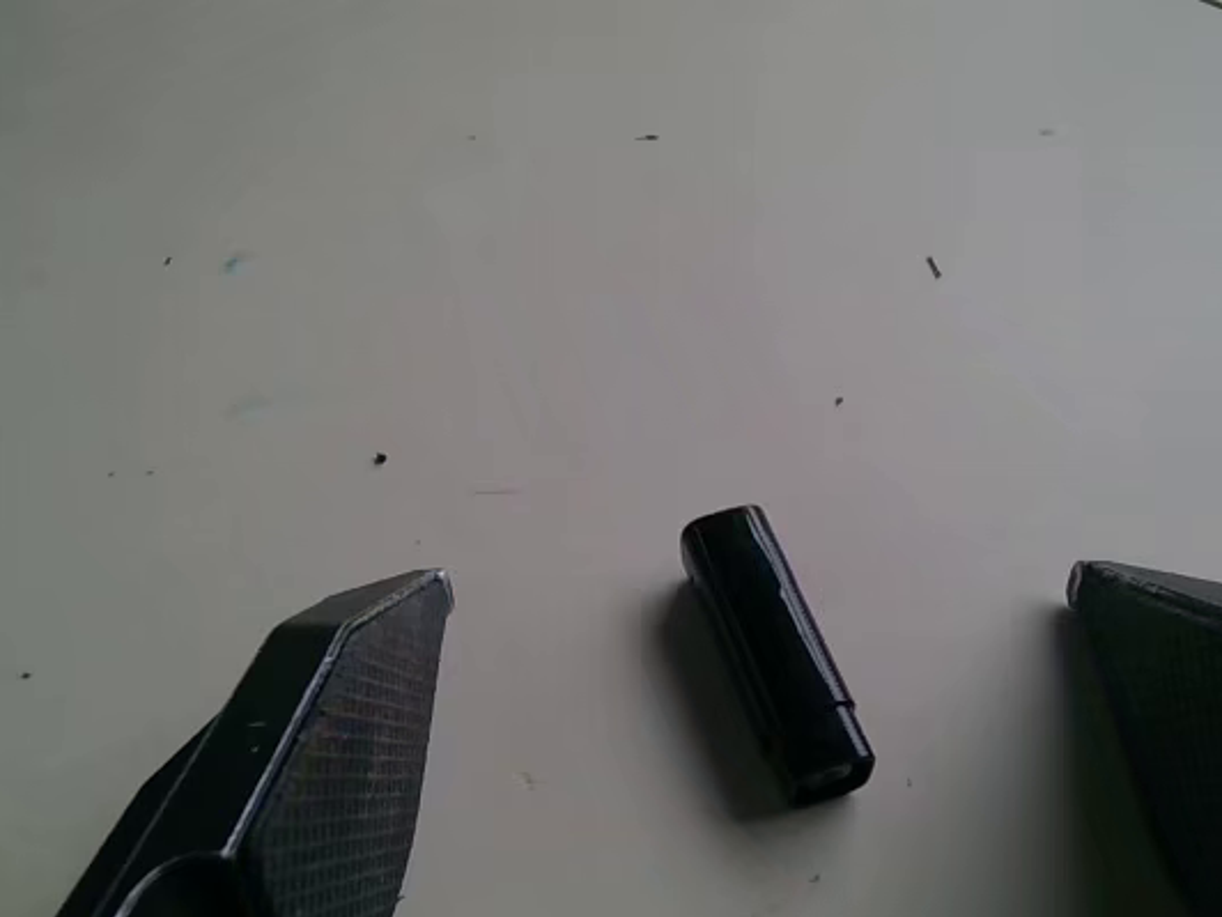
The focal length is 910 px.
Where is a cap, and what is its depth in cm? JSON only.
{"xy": [772, 656], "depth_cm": 9.7}
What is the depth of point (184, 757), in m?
0.066
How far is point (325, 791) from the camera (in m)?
0.068
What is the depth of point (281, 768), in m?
0.062
